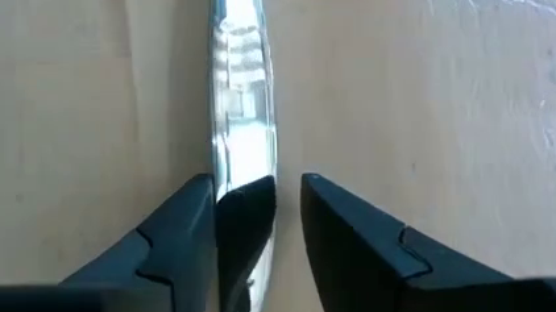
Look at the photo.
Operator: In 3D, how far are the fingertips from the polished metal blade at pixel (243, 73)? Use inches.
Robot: About 1.3 inches straight-line.
